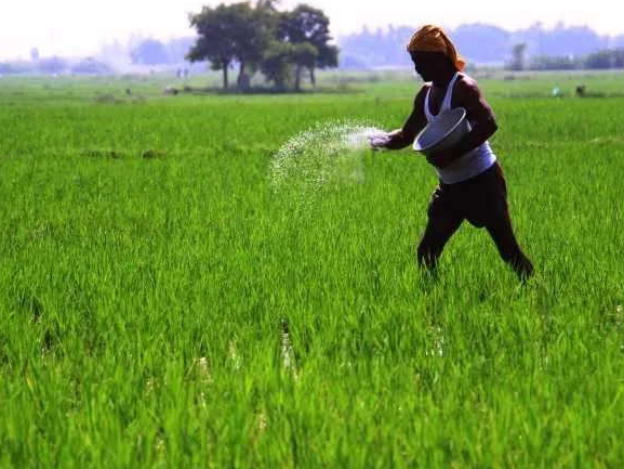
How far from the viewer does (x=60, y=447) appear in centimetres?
206

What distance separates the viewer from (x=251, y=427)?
87.6 inches

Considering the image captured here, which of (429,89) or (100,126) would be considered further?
(100,126)

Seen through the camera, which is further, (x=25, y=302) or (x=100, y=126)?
(x=100, y=126)

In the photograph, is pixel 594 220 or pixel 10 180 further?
pixel 10 180

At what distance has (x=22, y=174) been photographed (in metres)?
8.53

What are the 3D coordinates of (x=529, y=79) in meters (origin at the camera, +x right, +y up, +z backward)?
(18.73, 13.34, -72.38)

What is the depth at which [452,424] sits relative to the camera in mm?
2163

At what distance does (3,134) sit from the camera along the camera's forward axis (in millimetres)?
13632

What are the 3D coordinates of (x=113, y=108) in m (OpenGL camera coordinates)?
(-6.01, 3.79, -25.02)

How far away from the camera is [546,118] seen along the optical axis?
1621 cm

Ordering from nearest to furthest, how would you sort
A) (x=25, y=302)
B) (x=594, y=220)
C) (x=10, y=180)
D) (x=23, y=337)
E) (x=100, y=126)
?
(x=23, y=337) → (x=25, y=302) → (x=594, y=220) → (x=10, y=180) → (x=100, y=126)

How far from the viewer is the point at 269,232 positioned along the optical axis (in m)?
5.24

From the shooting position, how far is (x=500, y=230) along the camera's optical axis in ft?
11.7

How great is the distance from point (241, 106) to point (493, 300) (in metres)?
22.2

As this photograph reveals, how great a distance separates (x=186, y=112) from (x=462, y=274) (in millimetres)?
18586

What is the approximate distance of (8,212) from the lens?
630cm

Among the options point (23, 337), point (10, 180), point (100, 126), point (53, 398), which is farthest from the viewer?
point (100, 126)

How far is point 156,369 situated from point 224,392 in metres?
0.33

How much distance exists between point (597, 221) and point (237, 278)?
8.91ft

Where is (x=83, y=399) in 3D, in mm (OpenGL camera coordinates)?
(-665, -479, -2409)

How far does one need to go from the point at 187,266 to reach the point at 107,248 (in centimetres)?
82

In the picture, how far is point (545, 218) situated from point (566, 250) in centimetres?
122
